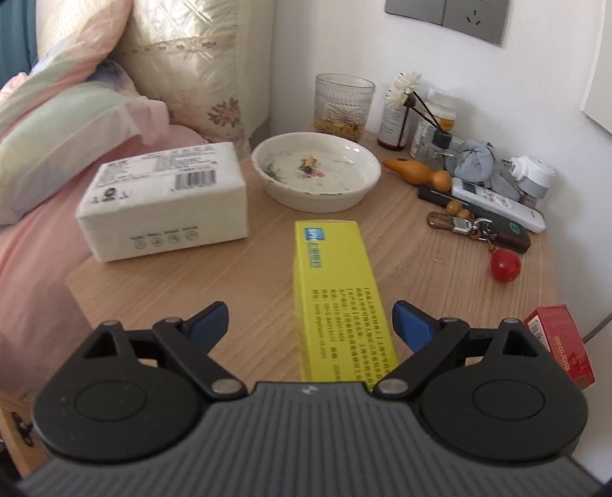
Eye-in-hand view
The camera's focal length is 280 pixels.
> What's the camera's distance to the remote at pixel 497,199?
I'd say 0.296 m.
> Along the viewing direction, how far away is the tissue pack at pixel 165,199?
Roughly 0.180 m from the viewpoint.
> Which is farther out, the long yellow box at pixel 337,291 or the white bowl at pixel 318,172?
The white bowl, by depth.
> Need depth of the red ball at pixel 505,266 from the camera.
About 0.211 m from the camera.
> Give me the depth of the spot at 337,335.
0.124 m, roughly.
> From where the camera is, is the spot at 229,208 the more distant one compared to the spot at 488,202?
No
